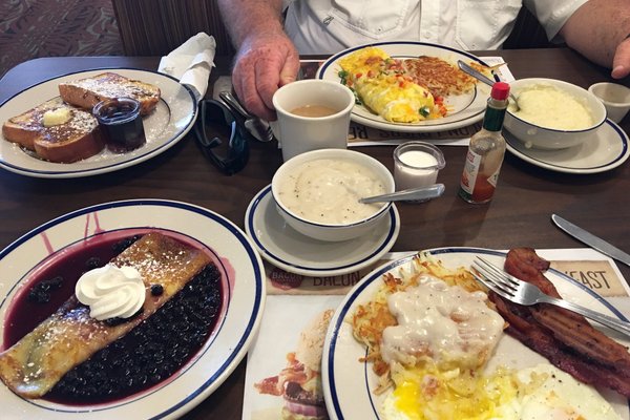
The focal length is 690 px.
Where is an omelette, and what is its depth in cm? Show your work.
Pixel: (387, 87)
Edge pixels: (343, 58), (440, 117)
Apparent span = sqrt((440 - 343)^2 + (117 - 58)^2) = 114 px
Physical span: about 16.0 cm
Depth = focal length * physical span / apparent span = 690 * 16.0 / 114 = 96.8 cm
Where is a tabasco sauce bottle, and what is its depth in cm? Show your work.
Pixel: (486, 150)
Edge pixels: (474, 202), (503, 82)
Apparent span = sqrt((503 - 474)^2 + (202 - 82)^2) = 123 px
Physical span: about 14.6 cm
Depth = focal length * physical span / apparent span = 690 * 14.6 / 123 = 81.9 cm
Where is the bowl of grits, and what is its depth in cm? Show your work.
Pixel: (331, 193)
Edge pixels: (272, 193), (393, 191)
Apparent span = sqrt((393 - 272)^2 + (193 - 191)^2) = 121 px
Physical span: about 13.7 cm
Depth = focal length * physical span / apparent span = 690 * 13.7 / 121 = 78.1 cm
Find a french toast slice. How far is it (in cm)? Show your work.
Pixel: (109, 90)
Edge pixels: (59, 88), (160, 93)
Apparent span = sqrt((160 - 59)^2 + (93 - 88)^2) = 101 px
Physical span: about 14.4 cm
Depth = focal length * physical span / apparent span = 690 * 14.4 / 101 = 98.4 cm
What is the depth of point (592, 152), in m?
0.908
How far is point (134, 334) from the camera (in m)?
0.696
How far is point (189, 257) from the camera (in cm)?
75.9
